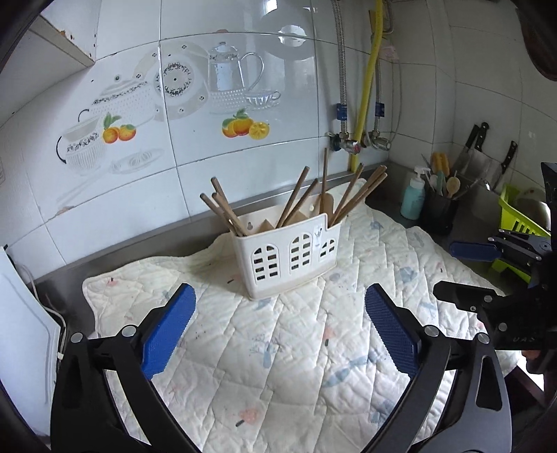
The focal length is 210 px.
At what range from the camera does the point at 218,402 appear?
0.688 feet

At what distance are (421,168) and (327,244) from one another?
1.268 ft

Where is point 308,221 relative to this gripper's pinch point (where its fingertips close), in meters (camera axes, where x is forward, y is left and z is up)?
(0.194, -0.043, 0.041)

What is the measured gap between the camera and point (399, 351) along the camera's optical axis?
0.068 m

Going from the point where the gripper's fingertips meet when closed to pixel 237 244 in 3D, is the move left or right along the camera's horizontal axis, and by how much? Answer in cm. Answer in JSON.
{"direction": "left", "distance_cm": 6.1}

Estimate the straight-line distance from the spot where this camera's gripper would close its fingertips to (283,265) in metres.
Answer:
0.224

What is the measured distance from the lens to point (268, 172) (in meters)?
0.465

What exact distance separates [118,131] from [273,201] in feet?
1.163

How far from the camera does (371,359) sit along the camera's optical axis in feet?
0.831

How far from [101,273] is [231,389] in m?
0.349

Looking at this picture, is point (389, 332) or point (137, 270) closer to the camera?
point (389, 332)

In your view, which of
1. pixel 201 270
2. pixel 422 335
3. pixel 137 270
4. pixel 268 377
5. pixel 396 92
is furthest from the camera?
pixel 396 92

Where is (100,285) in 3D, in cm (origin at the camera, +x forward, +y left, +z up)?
(31.6, 37.5, -12.6)

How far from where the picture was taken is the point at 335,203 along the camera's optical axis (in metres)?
0.562

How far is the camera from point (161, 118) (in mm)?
300

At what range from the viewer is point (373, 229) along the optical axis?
1.720 ft

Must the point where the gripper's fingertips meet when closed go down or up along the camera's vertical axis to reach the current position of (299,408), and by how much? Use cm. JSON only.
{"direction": "down", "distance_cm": 20.6}

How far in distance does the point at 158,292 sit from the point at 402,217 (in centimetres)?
67.6

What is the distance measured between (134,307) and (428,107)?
910mm

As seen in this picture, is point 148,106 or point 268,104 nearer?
point 148,106

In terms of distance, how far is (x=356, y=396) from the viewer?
208 mm

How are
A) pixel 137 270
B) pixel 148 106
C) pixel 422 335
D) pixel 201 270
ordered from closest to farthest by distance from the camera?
1. pixel 422 335
2. pixel 148 106
3. pixel 137 270
4. pixel 201 270

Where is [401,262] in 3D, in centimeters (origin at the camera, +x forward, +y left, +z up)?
(41.3, -26.7, -8.2)

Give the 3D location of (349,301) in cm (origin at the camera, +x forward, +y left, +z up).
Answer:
(35.0, -12.2, -13.6)

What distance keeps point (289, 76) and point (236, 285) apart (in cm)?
44.5

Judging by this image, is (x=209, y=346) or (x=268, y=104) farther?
(x=268, y=104)

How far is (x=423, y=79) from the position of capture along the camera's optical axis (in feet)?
1.371
